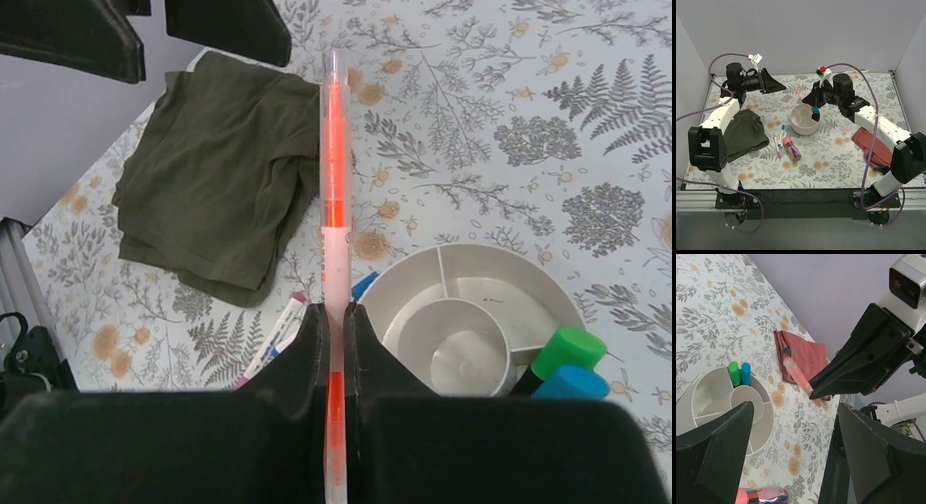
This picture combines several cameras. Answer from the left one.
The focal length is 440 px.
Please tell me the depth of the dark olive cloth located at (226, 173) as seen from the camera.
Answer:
The camera is 48.2 cm from the dark olive cloth located at (226, 173).
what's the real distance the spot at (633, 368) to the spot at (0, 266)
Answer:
Around 78.0 cm, point to point.
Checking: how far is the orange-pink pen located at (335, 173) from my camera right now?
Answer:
Its depth is about 14.2 cm.
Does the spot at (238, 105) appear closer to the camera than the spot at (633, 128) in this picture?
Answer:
no
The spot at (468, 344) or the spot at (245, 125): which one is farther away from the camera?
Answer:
Farther: the spot at (245, 125)
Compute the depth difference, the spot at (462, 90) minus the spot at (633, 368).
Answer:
It's 13.3 cm deeper.
